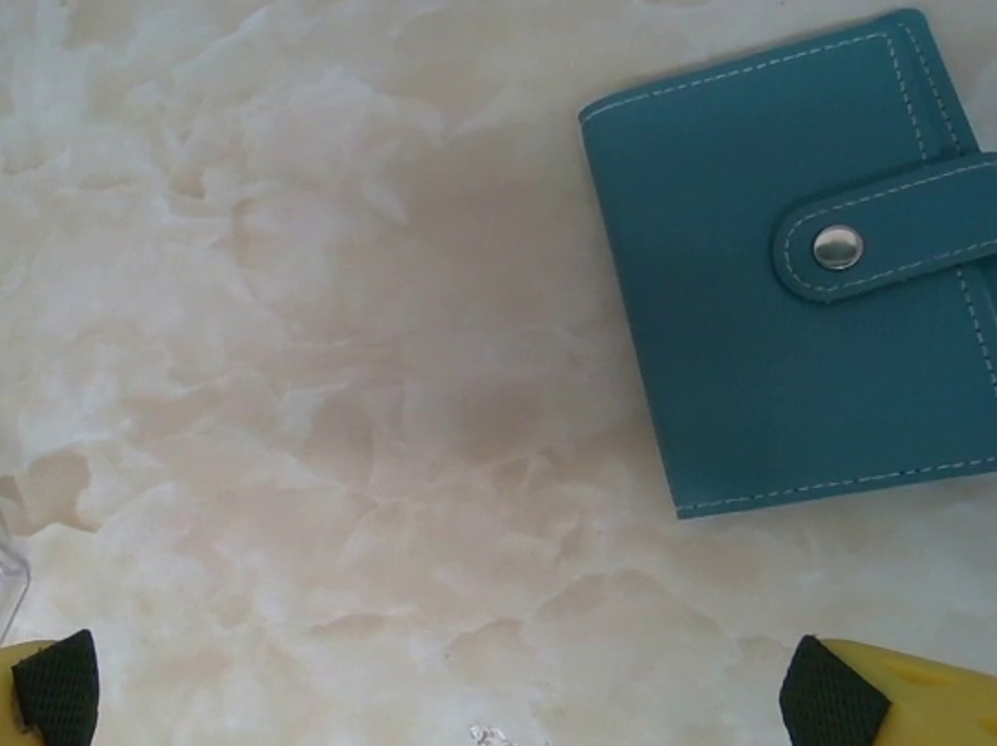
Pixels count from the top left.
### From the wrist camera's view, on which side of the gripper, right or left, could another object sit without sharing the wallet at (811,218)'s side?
Left.

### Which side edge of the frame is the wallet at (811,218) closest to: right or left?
Right.

